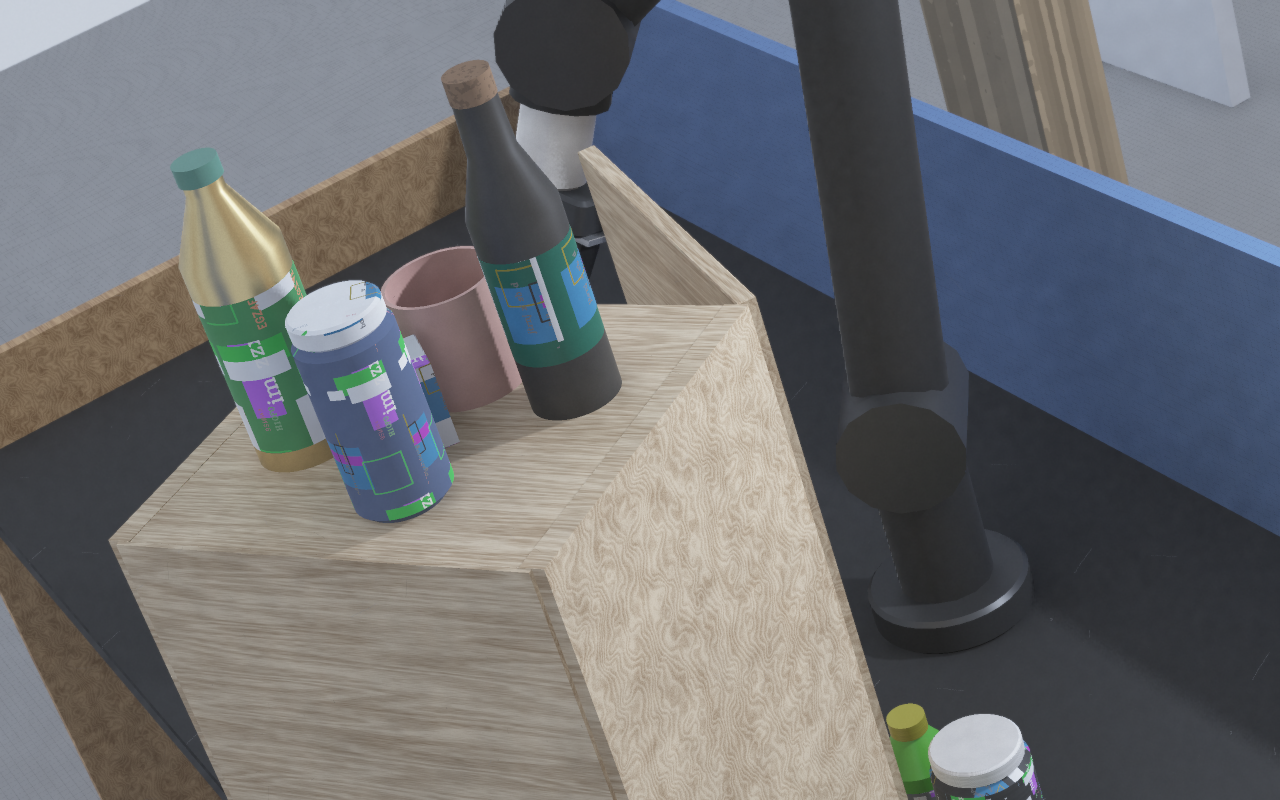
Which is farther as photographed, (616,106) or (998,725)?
(616,106)

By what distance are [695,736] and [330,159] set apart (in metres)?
3.724

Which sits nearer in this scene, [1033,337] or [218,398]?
[1033,337]

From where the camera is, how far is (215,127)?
5682 mm

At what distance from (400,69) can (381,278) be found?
2.367 meters

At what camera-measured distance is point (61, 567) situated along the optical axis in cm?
299.1

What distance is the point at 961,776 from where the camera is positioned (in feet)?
6.725

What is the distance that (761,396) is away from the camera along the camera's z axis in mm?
1835

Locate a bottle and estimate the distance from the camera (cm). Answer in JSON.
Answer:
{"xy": [247, 311], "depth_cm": 174.0}

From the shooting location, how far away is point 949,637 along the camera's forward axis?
95.01 inches

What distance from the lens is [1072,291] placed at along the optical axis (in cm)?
254.3

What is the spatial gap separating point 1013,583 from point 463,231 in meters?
1.176

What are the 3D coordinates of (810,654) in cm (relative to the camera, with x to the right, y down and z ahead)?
(11.5, 17.2, 190.2)

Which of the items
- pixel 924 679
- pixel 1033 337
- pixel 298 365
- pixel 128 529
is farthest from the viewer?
pixel 1033 337

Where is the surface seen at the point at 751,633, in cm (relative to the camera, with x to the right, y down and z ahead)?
(7.3, 15.2, 183.1)

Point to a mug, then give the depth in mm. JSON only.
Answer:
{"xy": [454, 326], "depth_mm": 1773}

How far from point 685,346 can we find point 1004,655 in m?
0.717

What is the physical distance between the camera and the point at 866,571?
2566 mm

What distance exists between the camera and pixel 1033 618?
2.435 metres
